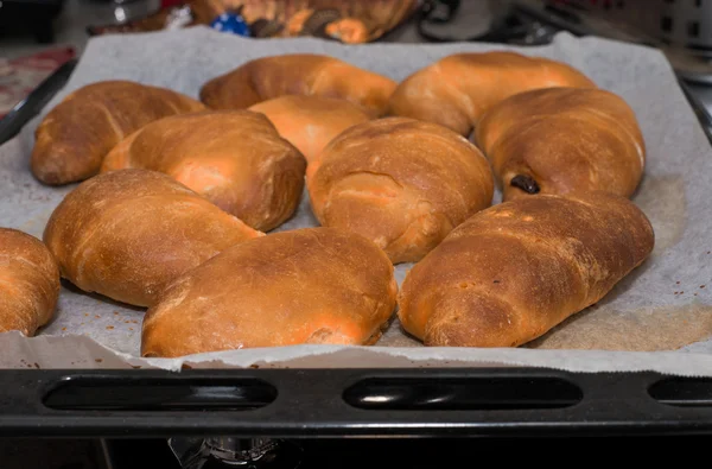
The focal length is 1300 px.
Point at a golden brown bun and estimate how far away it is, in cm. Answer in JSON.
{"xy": [277, 297], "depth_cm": 62.4}
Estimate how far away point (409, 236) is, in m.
0.728
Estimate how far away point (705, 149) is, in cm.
81.6
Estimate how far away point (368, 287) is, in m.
0.651
